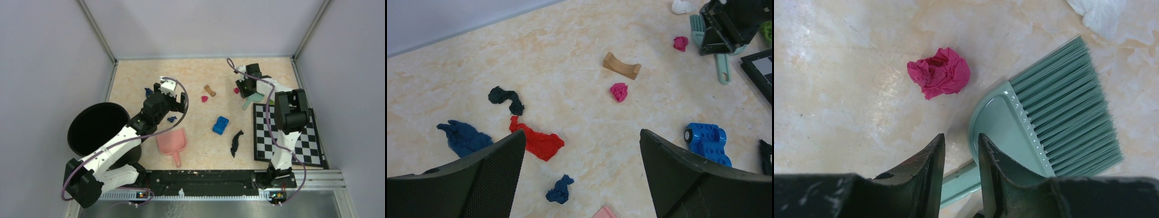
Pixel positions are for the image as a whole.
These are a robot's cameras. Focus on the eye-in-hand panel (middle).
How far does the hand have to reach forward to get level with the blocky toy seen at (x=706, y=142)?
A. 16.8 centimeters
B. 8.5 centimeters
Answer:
B
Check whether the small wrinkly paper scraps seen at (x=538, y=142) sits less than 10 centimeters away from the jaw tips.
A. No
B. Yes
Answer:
A
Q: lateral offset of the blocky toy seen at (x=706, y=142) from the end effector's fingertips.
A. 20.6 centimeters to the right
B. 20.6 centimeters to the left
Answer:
A
